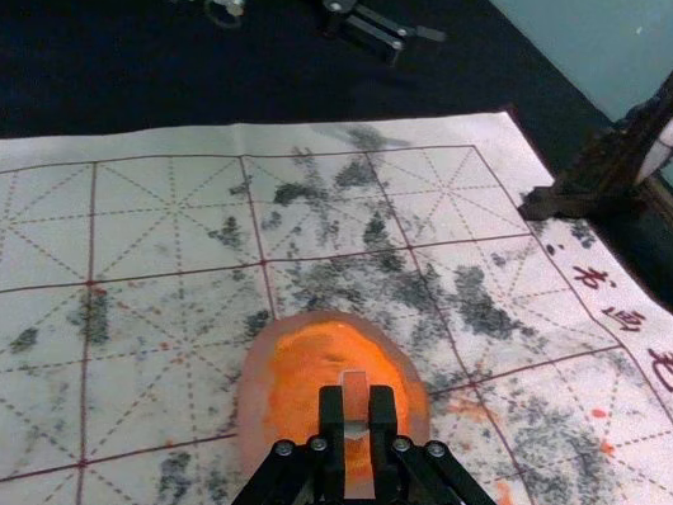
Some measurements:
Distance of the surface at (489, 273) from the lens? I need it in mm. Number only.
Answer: 332
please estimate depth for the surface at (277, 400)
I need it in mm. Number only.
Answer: 239
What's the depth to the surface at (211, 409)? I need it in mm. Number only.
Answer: 247
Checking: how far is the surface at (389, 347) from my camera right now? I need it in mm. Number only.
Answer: 265
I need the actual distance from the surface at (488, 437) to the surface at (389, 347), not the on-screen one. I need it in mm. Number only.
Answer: 67
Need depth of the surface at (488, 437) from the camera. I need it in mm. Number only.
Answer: 255
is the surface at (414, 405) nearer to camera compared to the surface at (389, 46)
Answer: yes
